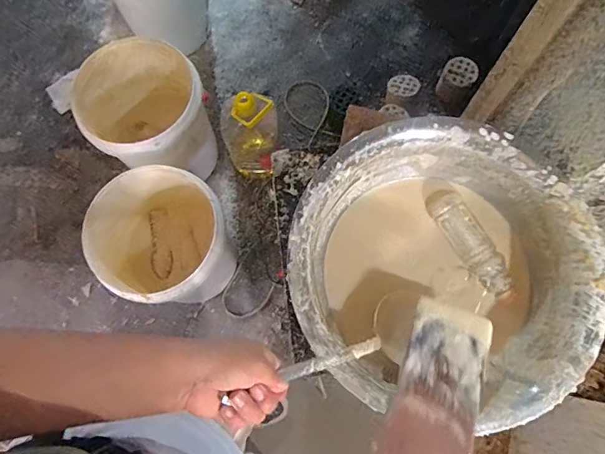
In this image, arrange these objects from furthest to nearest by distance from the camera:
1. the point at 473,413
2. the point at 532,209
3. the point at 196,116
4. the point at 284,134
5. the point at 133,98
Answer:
the point at 284,134
the point at 133,98
the point at 196,116
the point at 532,209
the point at 473,413

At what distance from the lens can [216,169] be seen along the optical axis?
4.235 feet

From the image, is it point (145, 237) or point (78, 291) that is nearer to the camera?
point (145, 237)

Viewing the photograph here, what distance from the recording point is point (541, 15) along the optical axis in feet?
2.162

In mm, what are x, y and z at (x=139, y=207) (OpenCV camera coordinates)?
(-400, -47, 1053)

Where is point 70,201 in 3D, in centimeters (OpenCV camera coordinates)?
(-70.4, -7.7, 130.3)

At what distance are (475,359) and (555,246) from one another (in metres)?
0.218

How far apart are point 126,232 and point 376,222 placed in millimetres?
666

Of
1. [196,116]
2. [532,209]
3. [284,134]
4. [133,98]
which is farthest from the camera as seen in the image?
[284,134]

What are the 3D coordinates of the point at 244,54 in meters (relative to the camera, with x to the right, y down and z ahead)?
(-0.194, -0.574, 1.427)

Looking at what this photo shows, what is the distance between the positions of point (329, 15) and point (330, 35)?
0.253 ft

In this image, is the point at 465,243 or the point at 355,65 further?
the point at 355,65

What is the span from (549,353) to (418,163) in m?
0.331

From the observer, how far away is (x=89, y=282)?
1.208m

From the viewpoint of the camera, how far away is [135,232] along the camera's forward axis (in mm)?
1077

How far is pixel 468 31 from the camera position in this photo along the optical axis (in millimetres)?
1488

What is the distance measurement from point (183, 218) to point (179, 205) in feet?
0.116

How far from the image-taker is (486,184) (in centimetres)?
70.0

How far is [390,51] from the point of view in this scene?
1402mm

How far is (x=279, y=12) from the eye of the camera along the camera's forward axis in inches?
58.14

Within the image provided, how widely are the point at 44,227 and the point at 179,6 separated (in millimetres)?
778

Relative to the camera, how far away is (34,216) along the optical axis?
1.291m

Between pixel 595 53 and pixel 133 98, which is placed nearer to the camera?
pixel 595 53
